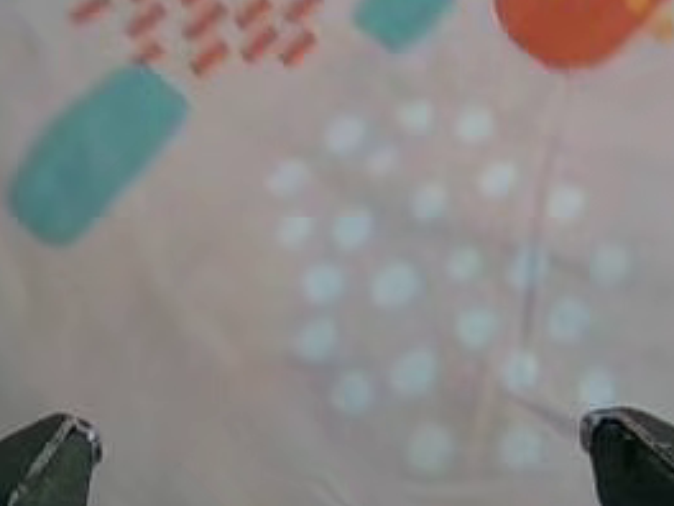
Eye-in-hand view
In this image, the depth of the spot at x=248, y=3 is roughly 7.9 in.
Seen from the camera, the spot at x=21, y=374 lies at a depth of 7.0 in.
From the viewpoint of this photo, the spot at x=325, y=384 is 6.6 in away.
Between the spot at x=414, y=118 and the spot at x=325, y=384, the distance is 2.0 in.
